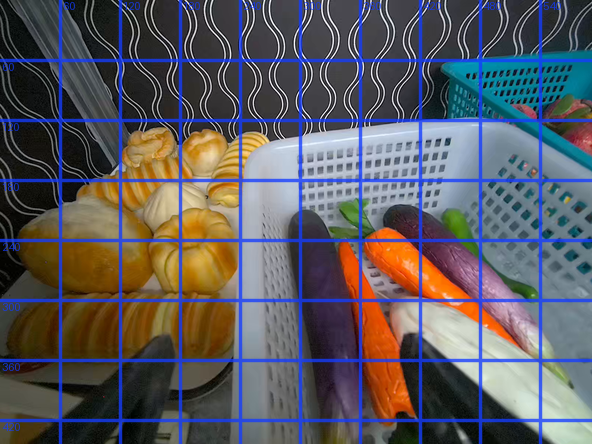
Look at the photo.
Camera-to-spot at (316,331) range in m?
0.181 metres
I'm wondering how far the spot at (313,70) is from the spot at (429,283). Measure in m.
0.333 metres
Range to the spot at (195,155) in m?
0.355 metres
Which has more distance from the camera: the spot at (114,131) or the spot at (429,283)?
the spot at (114,131)
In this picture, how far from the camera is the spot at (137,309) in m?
0.207 metres
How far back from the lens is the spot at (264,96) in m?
0.406 metres
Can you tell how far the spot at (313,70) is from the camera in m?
0.386 metres
